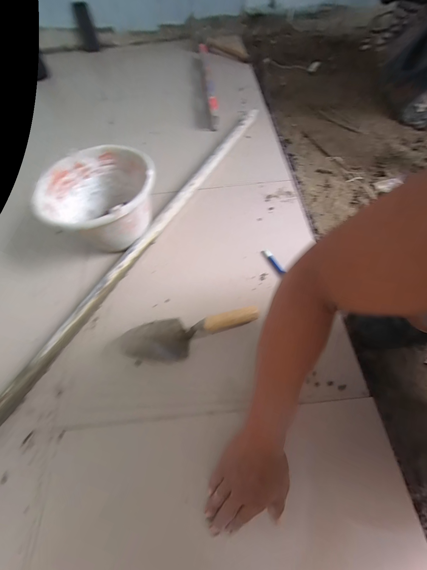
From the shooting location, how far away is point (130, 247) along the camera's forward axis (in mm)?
562

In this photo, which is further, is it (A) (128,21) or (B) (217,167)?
(A) (128,21)

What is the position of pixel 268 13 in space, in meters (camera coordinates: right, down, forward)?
(0.256, -1.271, 1.059)

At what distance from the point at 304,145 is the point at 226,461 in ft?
3.147

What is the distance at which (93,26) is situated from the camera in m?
1.056

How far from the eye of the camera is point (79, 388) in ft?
1.491

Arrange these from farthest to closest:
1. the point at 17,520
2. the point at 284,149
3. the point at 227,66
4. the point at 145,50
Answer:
the point at 145,50 > the point at 227,66 > the point at 284,149 > the point at 17,520

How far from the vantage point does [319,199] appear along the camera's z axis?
698 millimetres

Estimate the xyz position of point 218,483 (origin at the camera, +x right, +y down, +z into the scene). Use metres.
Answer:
(0.008, 0.306, 0.348)

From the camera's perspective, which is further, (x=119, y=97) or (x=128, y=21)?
(x=128, y=21)

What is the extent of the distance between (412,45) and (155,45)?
1.041 meters

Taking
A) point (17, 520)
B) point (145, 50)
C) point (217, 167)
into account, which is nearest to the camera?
point (17, 520)

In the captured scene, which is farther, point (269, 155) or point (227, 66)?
point (227, 66)

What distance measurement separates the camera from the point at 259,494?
1.024 feet

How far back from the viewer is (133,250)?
0.560 m

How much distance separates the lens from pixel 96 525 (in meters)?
0.388

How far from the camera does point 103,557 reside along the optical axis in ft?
1.186

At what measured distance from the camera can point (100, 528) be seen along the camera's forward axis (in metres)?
0.390

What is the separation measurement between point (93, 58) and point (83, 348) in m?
1.308

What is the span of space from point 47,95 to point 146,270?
1.078 meters

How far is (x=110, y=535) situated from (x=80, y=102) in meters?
1.441

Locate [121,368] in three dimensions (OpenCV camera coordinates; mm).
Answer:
(-189, 173, 466)

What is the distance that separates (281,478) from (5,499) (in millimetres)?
456
